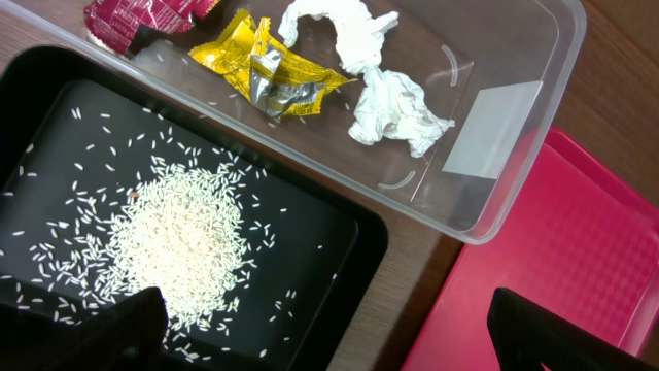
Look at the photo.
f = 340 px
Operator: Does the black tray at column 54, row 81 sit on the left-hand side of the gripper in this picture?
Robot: yes
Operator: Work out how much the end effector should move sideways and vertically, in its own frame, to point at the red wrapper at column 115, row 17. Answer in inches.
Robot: 5.5 in to the left; 3.0 in up
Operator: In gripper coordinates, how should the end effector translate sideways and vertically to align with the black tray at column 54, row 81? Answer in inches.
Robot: 7.2 in to the left; 1.5 in up
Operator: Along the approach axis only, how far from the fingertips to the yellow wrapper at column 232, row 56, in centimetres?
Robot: ~19.3 cm
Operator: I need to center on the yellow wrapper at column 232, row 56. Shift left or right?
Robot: left
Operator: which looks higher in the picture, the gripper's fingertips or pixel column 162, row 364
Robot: the gripper's fingertips
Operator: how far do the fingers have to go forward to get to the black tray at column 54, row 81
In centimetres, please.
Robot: ~15.6 cm
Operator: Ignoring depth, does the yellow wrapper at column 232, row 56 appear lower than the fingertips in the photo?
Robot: no
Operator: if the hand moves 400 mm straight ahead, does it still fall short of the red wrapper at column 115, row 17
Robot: no
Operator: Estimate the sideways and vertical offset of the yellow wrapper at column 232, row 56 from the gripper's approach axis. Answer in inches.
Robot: 2.8 in to the left; 2.0 in up
